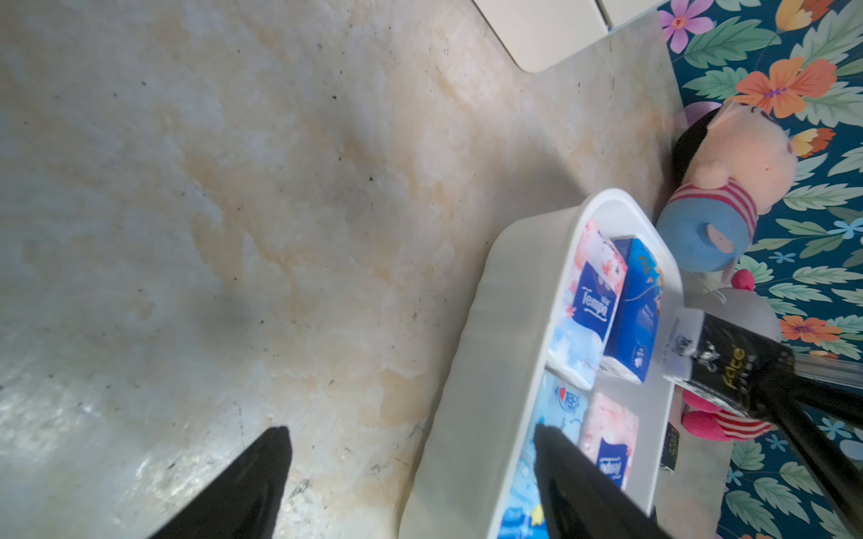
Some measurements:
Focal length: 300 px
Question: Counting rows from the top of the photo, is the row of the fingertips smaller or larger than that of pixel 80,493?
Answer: smaller

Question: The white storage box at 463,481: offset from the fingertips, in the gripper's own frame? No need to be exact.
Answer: right by 2 cm / down by 5 cm / forward by 2 cm

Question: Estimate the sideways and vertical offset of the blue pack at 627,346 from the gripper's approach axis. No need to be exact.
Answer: right by 12 cm / down by 3 cm

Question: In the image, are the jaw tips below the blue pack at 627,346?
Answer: yes

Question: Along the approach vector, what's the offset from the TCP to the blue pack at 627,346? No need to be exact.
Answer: 7 cm

